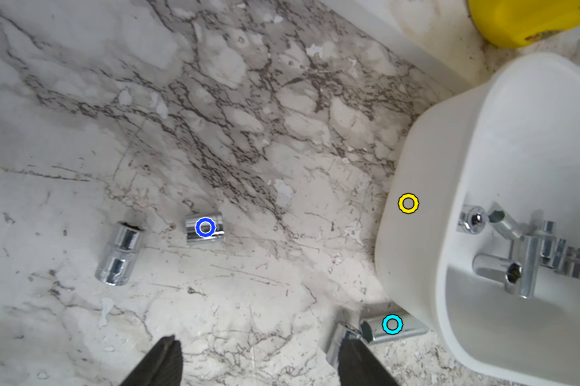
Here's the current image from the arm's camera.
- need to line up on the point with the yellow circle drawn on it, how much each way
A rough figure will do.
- right 90 millimetres, then up 12 millimetres
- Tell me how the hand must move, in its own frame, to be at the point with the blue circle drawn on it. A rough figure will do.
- left 29 millimetres, then up 7 millimetres, then forward 64 millimetres
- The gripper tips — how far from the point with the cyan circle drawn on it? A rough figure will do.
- 136 millimetres
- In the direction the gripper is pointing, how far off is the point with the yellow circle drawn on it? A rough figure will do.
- 82 millimetres
